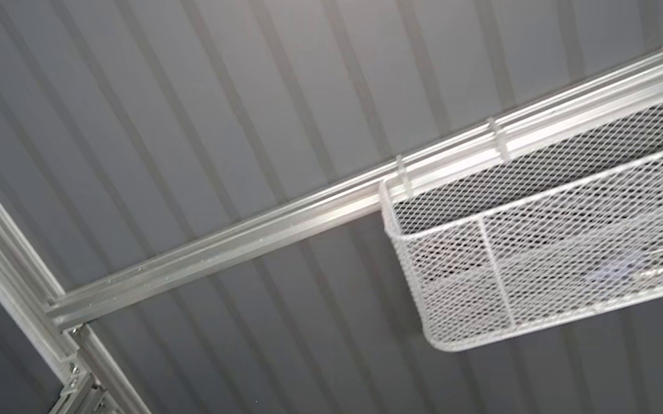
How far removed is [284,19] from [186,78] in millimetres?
105

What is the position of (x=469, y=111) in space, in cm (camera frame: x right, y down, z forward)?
(12.0, -7.8, 43.4)

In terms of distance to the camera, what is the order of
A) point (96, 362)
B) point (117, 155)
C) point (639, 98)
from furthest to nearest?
point (96, 362) > point (117, 155) > point (639, 98)

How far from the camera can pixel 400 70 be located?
1.386ft

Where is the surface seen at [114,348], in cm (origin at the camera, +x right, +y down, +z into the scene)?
(-28.3, 17.2, 57.3)

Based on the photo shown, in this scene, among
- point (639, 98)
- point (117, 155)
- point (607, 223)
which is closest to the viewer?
point (607, 223)

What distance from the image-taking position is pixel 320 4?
1.322ft

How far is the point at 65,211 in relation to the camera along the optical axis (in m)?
0.494

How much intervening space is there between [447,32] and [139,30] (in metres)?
0.270

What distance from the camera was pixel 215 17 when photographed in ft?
1.344

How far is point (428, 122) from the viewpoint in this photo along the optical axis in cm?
44.0

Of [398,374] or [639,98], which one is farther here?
[398,374]

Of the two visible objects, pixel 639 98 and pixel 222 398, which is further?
pixel 222 398

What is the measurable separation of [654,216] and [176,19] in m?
0.415

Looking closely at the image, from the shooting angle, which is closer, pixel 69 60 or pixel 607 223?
pixel 607 223

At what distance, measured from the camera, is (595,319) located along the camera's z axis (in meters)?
0.521

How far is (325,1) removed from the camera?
1.318ft

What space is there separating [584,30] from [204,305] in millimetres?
449

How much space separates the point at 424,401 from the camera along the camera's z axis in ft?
1.906

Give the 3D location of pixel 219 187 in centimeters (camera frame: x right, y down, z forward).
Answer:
(-11.8, -1.8, 47.5)

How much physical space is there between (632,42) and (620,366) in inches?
12.95

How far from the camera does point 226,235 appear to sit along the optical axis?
0.486 m

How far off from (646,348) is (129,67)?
0.600 m
